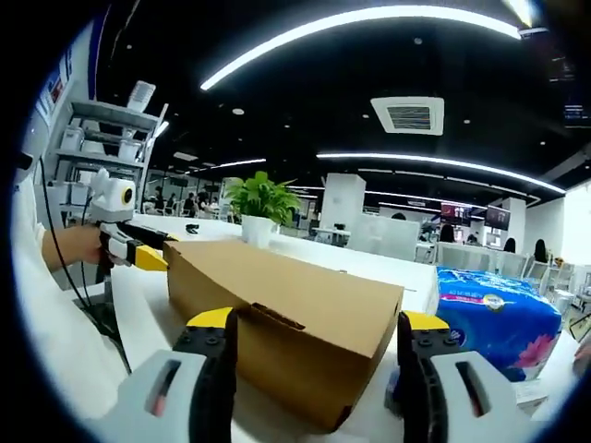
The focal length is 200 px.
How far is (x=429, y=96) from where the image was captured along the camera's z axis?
1.565 metres

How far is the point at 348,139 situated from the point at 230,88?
2.380m

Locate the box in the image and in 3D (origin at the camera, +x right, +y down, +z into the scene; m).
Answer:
[286, 314], at (-0.015, 0.056, 0.112)

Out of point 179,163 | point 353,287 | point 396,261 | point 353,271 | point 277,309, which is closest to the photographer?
point 277,309

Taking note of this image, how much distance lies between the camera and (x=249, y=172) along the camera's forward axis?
5.176 metres

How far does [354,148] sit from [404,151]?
3.539 feet

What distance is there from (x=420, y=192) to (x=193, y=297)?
573.3 cm

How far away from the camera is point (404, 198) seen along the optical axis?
4913 millimetres

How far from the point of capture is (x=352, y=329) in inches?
4.06

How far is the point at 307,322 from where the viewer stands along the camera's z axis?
0.348ft

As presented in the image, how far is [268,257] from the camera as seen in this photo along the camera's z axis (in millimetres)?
265

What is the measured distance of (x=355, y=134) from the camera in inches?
128.07

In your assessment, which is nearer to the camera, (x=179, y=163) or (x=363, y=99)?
(x=363, y=99)

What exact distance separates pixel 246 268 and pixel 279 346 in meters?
0.111

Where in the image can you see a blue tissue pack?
[494,318]

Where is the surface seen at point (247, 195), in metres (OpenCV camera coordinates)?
(-0.276, -0.129, 0.816)

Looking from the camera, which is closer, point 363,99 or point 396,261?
point 396,261

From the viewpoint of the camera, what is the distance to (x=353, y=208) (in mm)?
5119

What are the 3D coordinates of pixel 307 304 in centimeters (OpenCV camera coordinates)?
(-0.3, 5.8, 13.4)
